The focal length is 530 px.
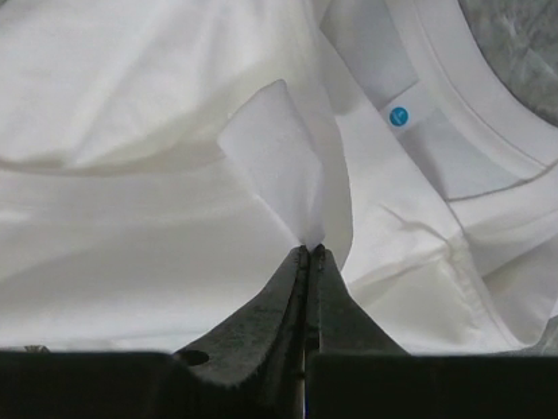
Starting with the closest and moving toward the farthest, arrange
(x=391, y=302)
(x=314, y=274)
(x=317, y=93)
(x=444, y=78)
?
(x=314, y=274), (x=317, y=93), (x=444, y=78), (x=391, y=302)

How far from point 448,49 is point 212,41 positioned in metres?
0.101

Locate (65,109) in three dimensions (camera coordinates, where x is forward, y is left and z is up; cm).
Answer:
(23.4, 9.1, 4.3)

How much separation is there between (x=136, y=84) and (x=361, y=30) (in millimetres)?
97

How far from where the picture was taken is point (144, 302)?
0.257 m

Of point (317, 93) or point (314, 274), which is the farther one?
point (317, 93)

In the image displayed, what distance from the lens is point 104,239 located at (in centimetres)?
25.5

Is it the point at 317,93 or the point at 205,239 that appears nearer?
the point at 317,93

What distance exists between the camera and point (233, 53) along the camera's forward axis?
21.3cm

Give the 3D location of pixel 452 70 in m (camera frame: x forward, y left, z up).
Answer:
(0.230, -0.077, 0.062)

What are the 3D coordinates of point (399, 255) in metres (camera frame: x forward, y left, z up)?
(0.271, -0.063, -0.024)

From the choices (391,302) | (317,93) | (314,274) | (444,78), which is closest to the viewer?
(314,274)

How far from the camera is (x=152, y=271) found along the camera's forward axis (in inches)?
10.00

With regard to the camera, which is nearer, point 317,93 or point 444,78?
point 317,93

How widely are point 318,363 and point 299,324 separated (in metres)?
0.061

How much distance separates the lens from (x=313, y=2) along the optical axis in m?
0.219

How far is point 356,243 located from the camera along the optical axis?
0.265 meters

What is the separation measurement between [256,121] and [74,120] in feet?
0.420

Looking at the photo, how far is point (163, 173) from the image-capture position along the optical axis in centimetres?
23.9

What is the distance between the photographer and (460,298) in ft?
0.816

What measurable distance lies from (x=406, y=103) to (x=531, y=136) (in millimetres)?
63

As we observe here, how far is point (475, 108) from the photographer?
23.6cm
